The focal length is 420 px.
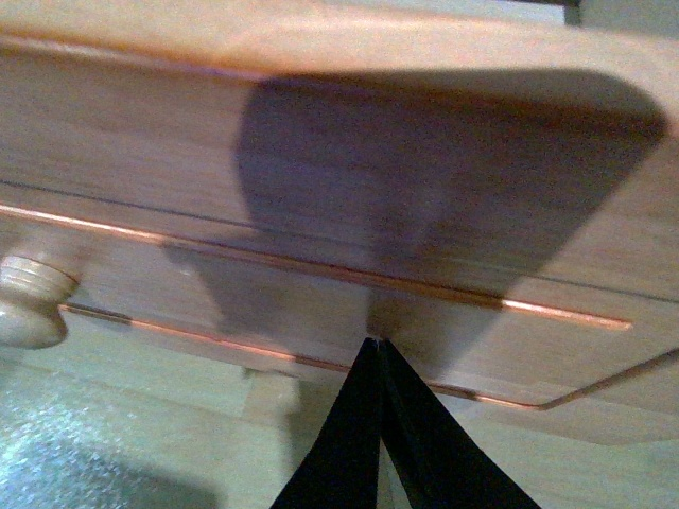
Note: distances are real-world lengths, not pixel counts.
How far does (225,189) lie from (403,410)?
4.8 centimetres

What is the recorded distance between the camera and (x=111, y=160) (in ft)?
0.197

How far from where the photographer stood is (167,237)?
0.245ft

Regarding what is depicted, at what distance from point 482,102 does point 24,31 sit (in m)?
0.053

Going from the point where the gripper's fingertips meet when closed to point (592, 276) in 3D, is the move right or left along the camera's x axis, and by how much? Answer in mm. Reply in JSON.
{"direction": "right", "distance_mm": 29}

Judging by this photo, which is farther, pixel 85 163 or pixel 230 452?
pixel 230 452

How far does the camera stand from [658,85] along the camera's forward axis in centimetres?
4.4

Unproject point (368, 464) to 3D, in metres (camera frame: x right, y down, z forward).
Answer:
(0.004, 0.031, 0.063)

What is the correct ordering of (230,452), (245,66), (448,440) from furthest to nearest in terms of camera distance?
1. (230,452)
2. (448,440)
3. (245,66)

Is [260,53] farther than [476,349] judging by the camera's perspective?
No

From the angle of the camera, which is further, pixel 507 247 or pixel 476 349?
pixel 476 349

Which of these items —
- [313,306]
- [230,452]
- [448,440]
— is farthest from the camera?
[230,452]

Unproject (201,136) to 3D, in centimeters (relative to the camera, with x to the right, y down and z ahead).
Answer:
(-1.8, -1.6, 5.5)

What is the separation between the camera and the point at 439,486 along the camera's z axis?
0.060 meters

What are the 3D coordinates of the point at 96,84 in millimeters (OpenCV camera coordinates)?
(-30, -22, 52)

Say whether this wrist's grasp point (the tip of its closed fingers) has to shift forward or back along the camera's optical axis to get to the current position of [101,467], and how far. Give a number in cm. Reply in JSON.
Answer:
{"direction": "forward", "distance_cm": 32.4}

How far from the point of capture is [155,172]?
0.198 ft

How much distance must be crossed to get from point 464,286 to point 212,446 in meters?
0.442

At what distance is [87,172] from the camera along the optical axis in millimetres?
64

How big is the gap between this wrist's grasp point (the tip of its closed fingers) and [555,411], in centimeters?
6.2

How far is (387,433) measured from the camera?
0.083 m

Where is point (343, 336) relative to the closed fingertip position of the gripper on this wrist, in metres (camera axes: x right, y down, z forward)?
(-0.007, -0.004, 0.002)

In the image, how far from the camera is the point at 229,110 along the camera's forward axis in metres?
0.051

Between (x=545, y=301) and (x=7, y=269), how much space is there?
0.116 m

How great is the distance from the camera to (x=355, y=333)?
3.85 inches

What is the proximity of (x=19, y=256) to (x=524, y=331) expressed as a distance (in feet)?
0.365

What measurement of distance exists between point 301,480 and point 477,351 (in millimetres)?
49
